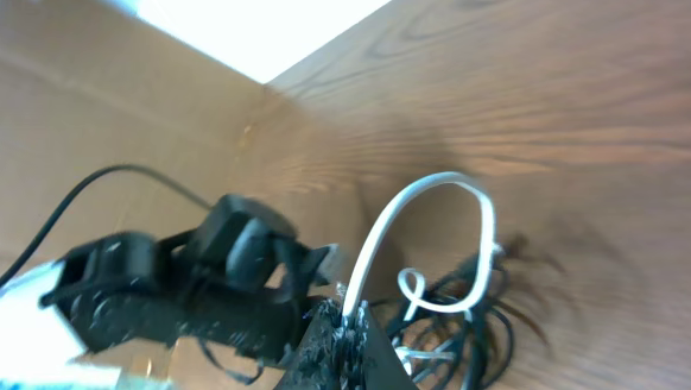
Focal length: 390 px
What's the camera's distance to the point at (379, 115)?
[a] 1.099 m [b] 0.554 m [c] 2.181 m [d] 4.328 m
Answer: b
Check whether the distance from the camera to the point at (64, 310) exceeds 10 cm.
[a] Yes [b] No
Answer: a
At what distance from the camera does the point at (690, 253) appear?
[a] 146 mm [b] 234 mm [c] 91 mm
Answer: b
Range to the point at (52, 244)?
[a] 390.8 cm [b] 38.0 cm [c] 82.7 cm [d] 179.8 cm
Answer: c
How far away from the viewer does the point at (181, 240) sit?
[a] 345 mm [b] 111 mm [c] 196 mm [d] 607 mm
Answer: a
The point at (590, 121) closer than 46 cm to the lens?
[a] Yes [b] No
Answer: a
